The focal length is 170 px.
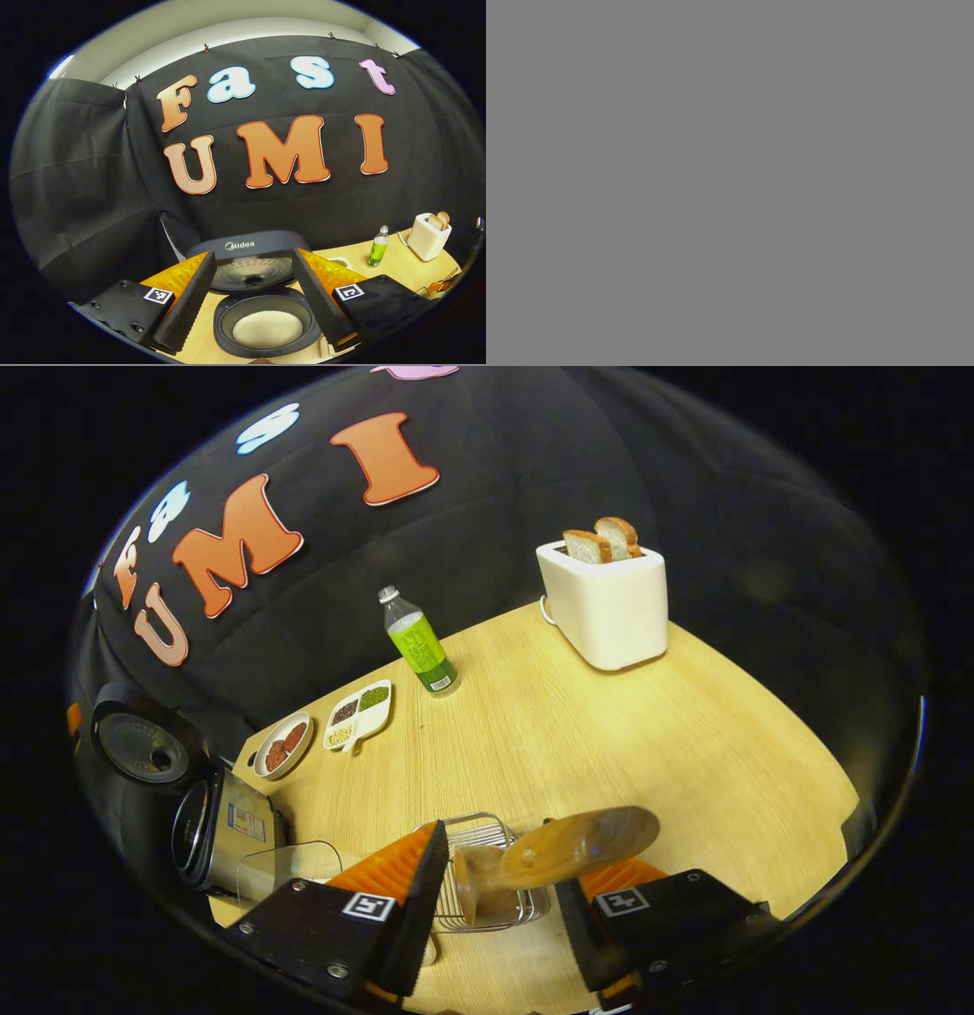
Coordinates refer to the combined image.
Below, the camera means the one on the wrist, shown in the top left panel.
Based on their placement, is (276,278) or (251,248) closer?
(251,248)

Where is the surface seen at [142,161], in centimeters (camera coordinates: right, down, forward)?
(-63.3, -14.9, 87.6)

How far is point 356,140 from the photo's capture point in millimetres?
557

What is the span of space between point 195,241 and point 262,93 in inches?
42.99

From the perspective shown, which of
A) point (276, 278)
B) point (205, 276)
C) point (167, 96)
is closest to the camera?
point (205, 276)

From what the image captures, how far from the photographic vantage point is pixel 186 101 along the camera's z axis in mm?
741

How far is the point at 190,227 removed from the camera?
0.982m

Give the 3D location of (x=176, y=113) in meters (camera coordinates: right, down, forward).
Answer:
(-0.374, -0.434, 0.767)

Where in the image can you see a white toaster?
[430,236]

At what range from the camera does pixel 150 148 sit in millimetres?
863

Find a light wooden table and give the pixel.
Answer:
(400,263)

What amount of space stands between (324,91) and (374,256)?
81.6 cm

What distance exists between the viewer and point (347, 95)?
0.519 meters

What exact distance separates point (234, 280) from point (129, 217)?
2.410 ft

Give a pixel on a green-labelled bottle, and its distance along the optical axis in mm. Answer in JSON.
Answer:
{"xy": [378, 246], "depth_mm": 387}

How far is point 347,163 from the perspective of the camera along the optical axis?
23.18 inches

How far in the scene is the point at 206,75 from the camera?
0.686m

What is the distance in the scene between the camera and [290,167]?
666mm

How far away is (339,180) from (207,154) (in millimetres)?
627

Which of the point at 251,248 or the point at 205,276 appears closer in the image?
the point at 205,276

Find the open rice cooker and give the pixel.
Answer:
[265, 323]
